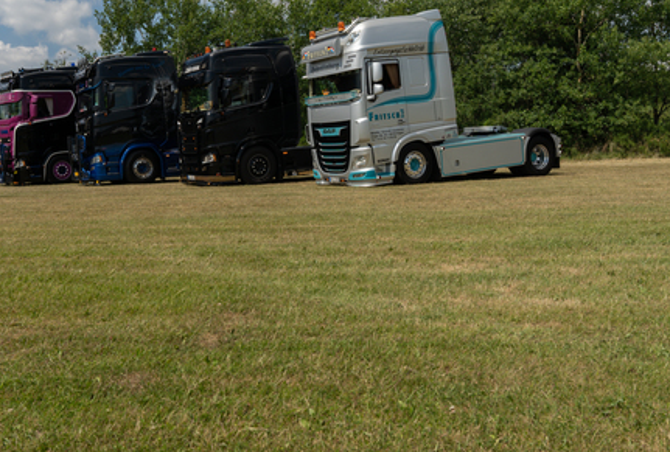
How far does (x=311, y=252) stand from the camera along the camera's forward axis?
6.93 m

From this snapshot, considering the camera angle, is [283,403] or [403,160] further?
[403,160]

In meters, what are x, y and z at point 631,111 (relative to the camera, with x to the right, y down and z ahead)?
(12.83, -4.99, 30.15)

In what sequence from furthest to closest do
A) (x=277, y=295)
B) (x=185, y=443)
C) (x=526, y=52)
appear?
(x=526, y=52) > (x=277, y=295) > (x=185, y=443)

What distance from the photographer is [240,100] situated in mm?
17825

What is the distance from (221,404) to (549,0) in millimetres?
31997

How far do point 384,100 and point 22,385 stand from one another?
1315cm

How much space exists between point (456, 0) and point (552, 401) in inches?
1442

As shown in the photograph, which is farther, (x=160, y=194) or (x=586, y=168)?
(x=586, y=168)

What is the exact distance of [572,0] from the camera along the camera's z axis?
30731mm

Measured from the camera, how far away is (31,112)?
22.5 m

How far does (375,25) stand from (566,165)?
431 inches

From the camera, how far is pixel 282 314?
4510 mm

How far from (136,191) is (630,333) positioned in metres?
14.3

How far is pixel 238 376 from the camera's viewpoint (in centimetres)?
340

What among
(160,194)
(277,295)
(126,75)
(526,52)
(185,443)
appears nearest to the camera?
(185,443)

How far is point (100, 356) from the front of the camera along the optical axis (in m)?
3.74

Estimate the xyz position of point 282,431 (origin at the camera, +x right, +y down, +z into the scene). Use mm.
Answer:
(-212, 815, 2806)

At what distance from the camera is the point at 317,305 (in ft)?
15.6

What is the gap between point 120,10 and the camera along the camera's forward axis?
1961 inches

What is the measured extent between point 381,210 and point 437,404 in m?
7.58

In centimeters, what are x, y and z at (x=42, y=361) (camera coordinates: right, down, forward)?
(-156, 72, 370)

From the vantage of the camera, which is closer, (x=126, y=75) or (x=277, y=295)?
(x=277, y=295)
